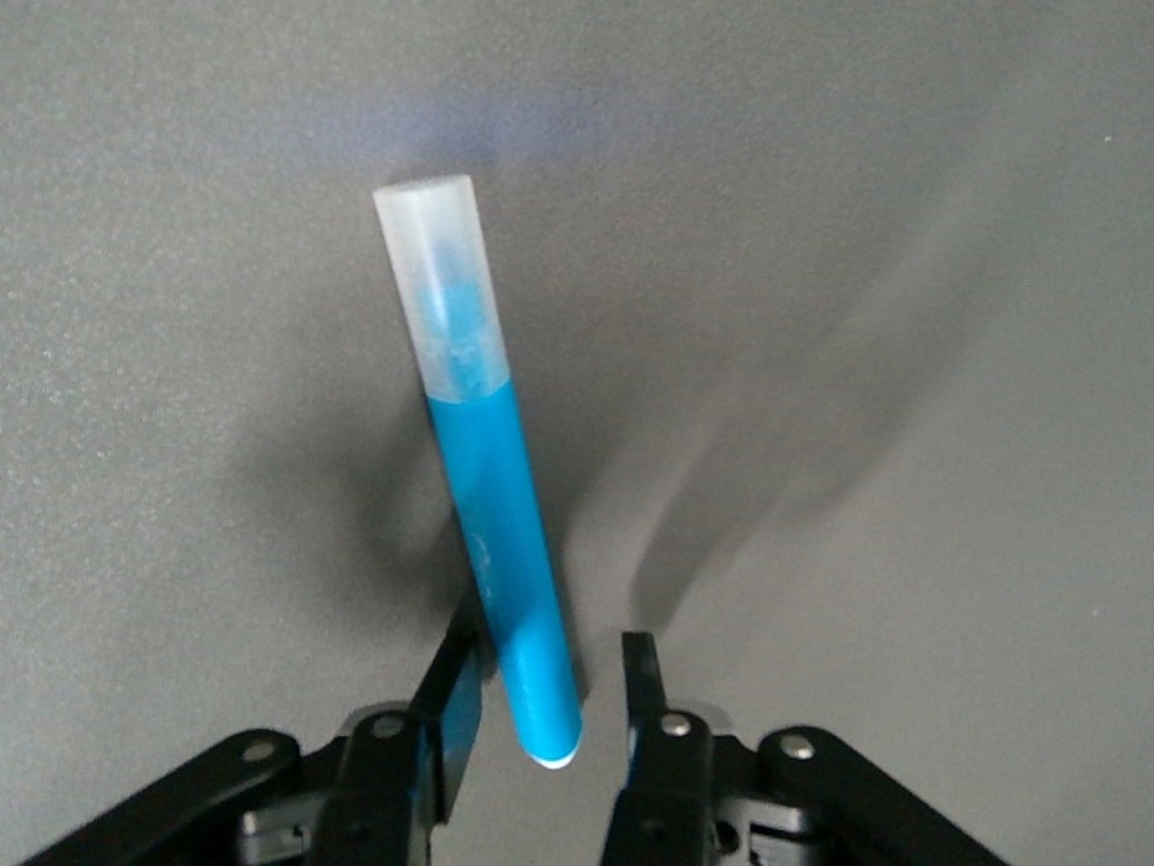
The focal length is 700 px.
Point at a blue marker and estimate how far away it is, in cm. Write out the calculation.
Position in the image: (491, 563)
Edge pixels: (450, 483), (529, 464)
Apparent size = sqrt((529 - 450)**2 + (483 - 464)**2) = 81 px
Real size ~ 1.6 cm
Distance from the camera = focal length * real size / apparent size = 700 * 1.6 / 81 = 13.8 cm
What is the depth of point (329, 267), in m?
0.117
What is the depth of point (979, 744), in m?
0.242
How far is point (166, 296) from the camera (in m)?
0.112
